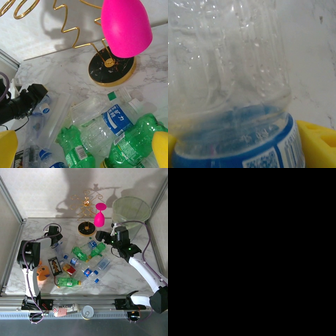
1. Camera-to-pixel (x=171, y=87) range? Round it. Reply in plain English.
Roughly 9 centimeters from the viewpoint.
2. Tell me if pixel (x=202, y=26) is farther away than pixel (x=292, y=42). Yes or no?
No.
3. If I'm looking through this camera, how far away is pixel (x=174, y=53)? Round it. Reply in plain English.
Depth: 9 centimeters.
